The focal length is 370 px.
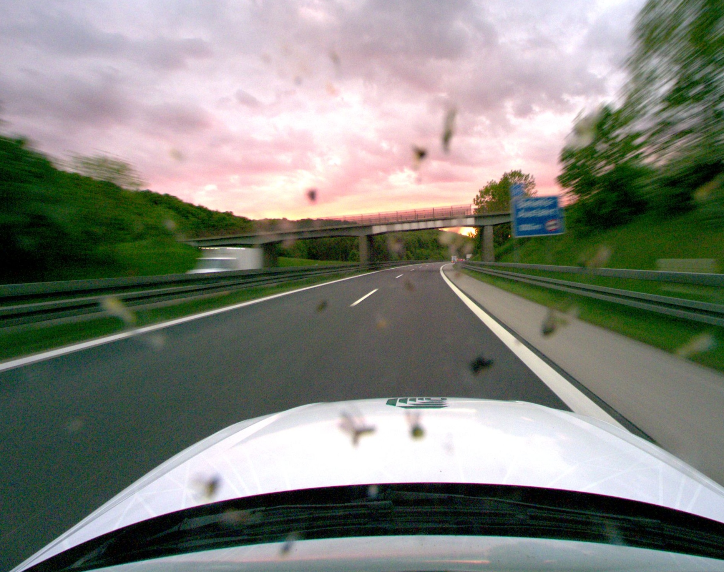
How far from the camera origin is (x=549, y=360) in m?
5.31

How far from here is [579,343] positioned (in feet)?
20.0

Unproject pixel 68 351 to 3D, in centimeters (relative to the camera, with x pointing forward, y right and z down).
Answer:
(718, -489, 106)

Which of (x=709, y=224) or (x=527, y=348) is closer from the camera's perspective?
(x=527, y=348)

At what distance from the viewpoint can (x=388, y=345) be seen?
6719 mm

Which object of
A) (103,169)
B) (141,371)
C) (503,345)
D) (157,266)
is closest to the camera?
(141,371)

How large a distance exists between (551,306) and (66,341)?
11564 millimetres

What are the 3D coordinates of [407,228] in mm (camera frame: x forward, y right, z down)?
(45307, 5841, -6974)

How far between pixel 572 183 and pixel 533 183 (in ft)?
126

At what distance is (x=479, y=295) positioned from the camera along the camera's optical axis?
48.3 ft

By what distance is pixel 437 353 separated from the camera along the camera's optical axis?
602cm

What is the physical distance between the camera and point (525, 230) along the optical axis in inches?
707

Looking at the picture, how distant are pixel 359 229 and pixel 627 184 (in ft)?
101

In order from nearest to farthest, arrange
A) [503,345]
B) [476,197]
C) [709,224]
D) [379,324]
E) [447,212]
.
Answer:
1. [503,345]
2. [379,324]
3. [709,224]
4. [447,212]
5. [476,197]

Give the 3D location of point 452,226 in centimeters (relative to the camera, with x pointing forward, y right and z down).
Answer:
(4668, 1198, -752)

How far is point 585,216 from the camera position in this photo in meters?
23.0

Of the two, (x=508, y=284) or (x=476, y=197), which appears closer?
(x=508, y=284)

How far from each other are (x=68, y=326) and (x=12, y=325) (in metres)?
2.42

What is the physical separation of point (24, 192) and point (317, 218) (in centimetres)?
2788

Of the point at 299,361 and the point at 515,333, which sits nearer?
the point at 299,361

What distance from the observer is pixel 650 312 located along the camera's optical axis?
683 cm

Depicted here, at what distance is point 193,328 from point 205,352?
266 cm

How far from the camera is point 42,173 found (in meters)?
26.3
